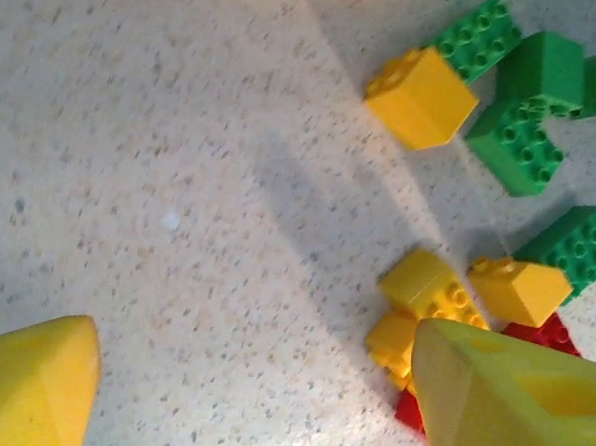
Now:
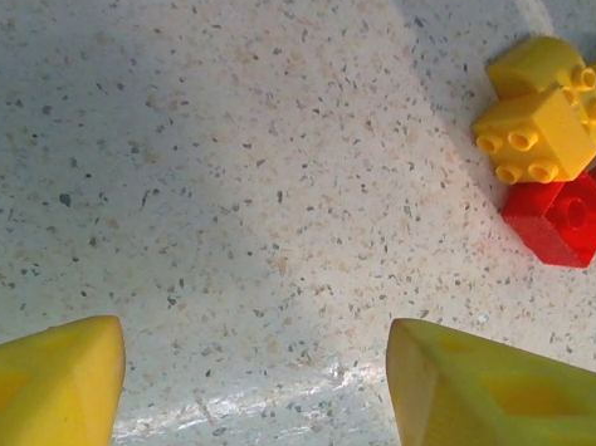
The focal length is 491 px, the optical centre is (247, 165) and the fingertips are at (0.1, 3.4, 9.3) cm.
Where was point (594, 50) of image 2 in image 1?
[479, 243]
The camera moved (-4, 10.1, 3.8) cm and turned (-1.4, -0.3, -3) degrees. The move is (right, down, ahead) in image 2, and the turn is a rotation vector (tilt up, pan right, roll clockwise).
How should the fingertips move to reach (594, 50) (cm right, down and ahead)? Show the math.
Same point in image 1: (479, 243)
Lens distortion: small
With the camera's turn undone = (479, 243) rotated by (1.4, 0.3, 3) degrees = (477, 243)
Shift in y = 243 - 50 = 193 px
Pixels from centre = 243 - 165 = 78 px
Depth = (focal length * move down - pixels from centre * move ahead) / shift = (491 * 10.1 - 78 * 3.8) / 193 = (4959.1 - 296.4) / 193 = 4662.7 / 193 = 24.2 cm
Right of the camera ~ 17.3 cm
Down from the camera ~ -5.7 cm
Offset = (right, down, depth) - fingertips = (17.3, -5.7, 24.2) - (0.1, 3.4, 9.3) = (17.2, -9.1, 14.9) cm
Between the fingers? no
